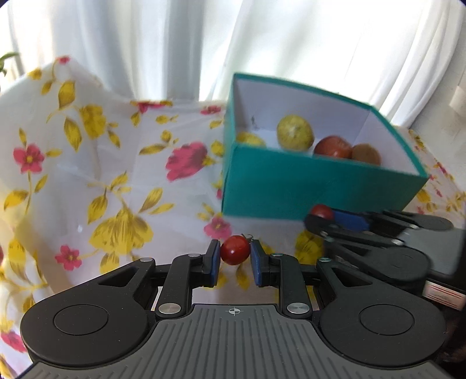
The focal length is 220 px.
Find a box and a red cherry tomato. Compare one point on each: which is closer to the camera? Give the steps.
Box: at (306, 186), depth ≈ 22.4 cm
Red cherry tomato: at (235, 250), depth ≈ 13.2 cm
Compare the depths: 13.2 < 22.4
Closer to the camera: red cherry tomato
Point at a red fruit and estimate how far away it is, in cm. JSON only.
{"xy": [332, 147], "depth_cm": 31.8}
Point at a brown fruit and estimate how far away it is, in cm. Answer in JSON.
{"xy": [365, 153], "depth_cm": 28.2}
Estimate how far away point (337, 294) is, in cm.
6.4
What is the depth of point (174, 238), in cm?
23.8
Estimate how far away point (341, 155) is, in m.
0.31
